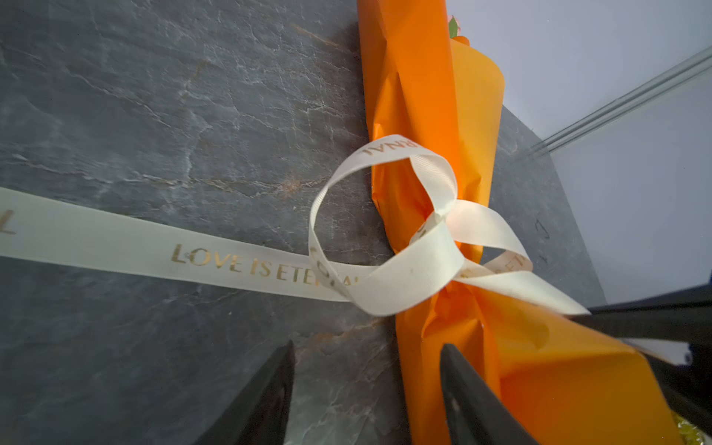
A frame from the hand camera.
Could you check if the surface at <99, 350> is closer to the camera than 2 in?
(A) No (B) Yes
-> A
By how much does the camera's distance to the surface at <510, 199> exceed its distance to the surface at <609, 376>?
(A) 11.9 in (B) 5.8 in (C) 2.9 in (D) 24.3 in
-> A
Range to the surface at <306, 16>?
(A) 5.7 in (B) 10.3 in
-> B
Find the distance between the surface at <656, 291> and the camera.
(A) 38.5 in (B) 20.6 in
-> B
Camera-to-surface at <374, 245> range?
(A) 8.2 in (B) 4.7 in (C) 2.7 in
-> A
